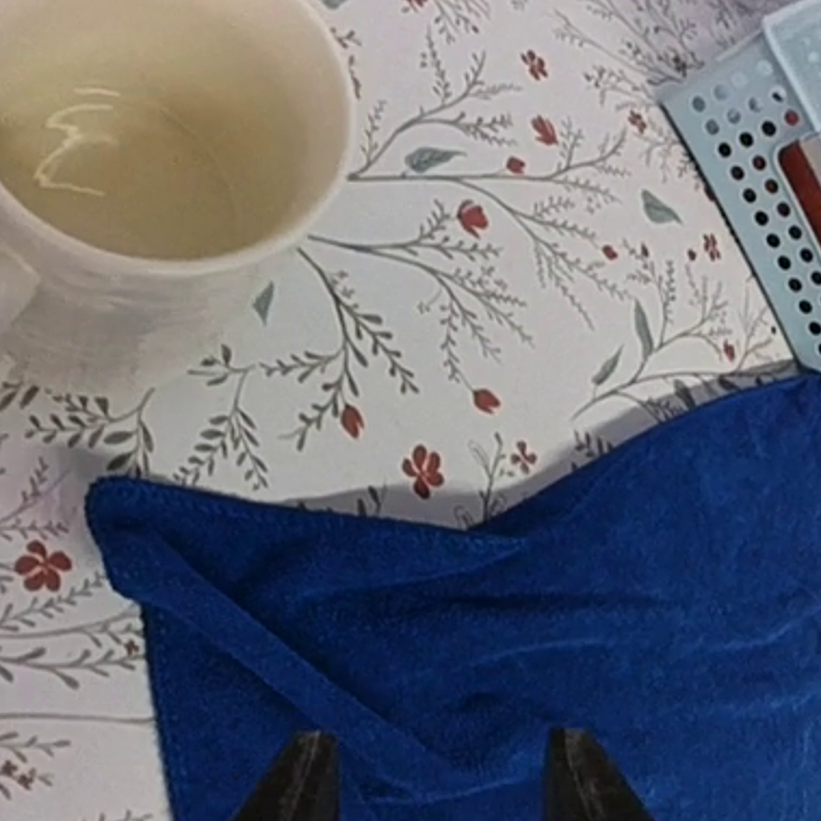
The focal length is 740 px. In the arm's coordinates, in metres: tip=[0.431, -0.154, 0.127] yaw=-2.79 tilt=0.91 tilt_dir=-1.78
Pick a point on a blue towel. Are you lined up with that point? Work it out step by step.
Blue towel: at (663, 616)
Spot straight below the gripper: (196, 671)
Offset right in the picture ≈ 0.200 m
Offset up in the picture ≈ 0.013 m
Picture right, in the arm's axes = (cos(yaw), sin(yaw)) = (cos(-2.79), sin(-2.79)) = (-0.939, -0.344)
Picture up, in the arm's axes = (-sin(yaw), cos(yaw)) = (0.344, -0.939)
Move = offset right * picture right + offset up * picture up = 0.200 * (-0.939, -0.344) + 0.013 * (0.344, -0.939) = (-0.183, -0.081) m
Goal = tip + move = (0.431, -0.154) + (-0.183, -0.081) = (0.248, -0.235) m
Length of the move = sqrt((-0.183)^2 + (-0.081)^2) = 0.200 m
Lined up (within 0.02 m)? 0.200 >= 0.02, so no
